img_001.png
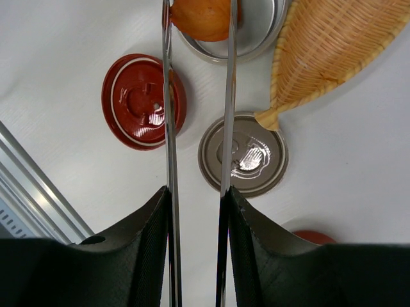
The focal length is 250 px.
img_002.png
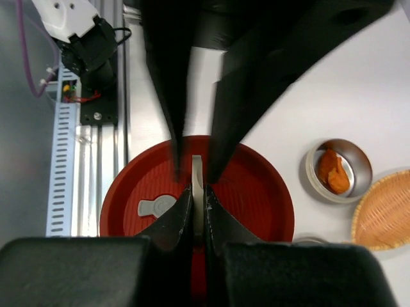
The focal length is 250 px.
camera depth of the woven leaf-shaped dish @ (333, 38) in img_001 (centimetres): 27.7
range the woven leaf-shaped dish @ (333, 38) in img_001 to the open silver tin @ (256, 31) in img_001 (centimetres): 8.6
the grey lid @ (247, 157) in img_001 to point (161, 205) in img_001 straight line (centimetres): 23.4
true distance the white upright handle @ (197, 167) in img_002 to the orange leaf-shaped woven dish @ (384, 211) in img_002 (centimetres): 46.5
